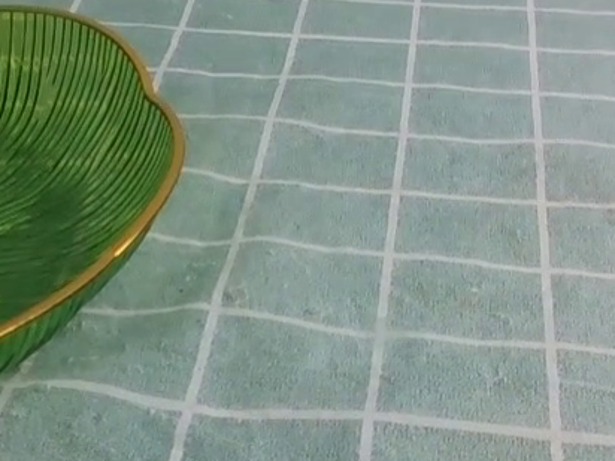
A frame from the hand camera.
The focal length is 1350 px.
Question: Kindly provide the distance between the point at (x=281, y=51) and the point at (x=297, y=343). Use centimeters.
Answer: 19.4

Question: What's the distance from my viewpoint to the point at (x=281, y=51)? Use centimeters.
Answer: 54.4

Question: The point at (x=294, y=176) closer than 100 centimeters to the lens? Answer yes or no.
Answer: yes

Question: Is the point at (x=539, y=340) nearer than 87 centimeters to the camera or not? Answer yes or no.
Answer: yes

